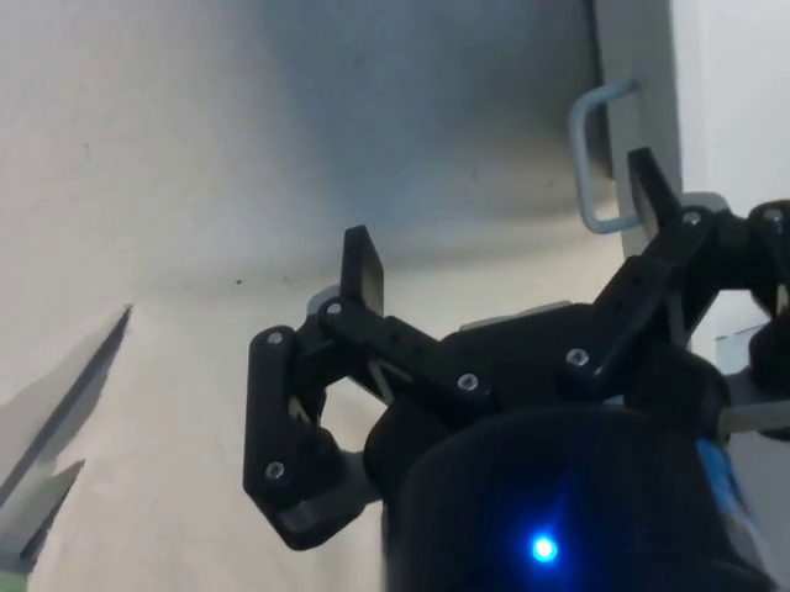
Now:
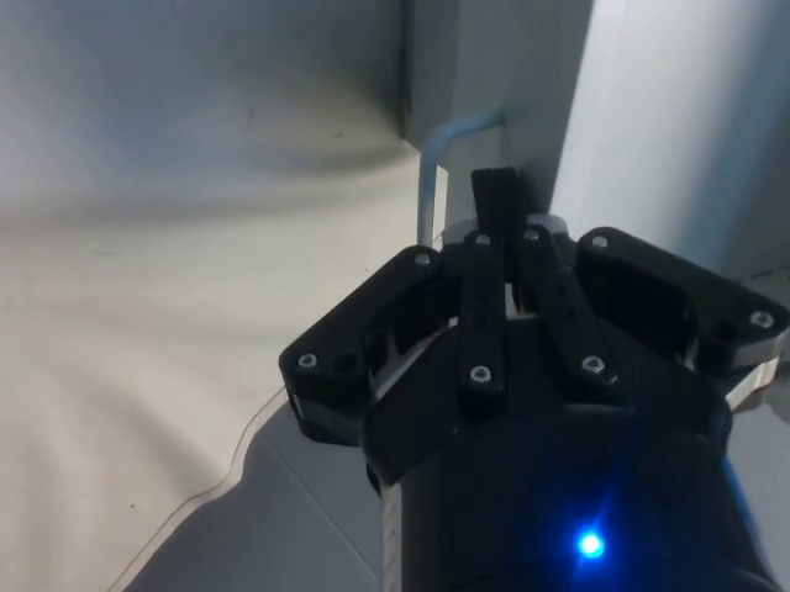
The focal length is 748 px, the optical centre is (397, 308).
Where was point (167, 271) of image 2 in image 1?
[417, 315]
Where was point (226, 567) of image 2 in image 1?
out of view
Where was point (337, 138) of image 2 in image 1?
[554, 185]
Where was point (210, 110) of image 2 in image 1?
[442, 172]
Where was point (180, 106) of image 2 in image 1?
[419, 172]
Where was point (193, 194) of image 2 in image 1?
[433, 245]
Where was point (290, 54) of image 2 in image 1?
[505, 116]
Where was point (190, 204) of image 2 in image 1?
[432, 254]
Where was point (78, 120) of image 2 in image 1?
[343, 191]
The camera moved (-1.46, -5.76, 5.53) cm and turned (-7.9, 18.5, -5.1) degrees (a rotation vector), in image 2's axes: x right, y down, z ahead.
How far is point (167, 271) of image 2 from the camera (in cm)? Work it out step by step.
Match in image 1: (417, 315)
Lens distortion: small
Corrected for the turn = (417, 315) rotated by (7.9, -18.5, 5.1) degrees = (172, 199)
Parallax in y = 199 - 271 = -72 px
Pixels from centre = 199 - 308 = -109 px
Depth = (focal length · move down - pixels from centre · move ahead) / parallax = (748 · (-5.76) - (-109) · 5.53) / (-72) = (-4308.48 - (-602.77)) / (-72) = -3705.71 / (-72) = 51.5 cm
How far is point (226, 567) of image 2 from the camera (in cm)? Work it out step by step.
Match in image 1: out of view, so can't triangulate
Depth by eye ≈ 134.1 cm
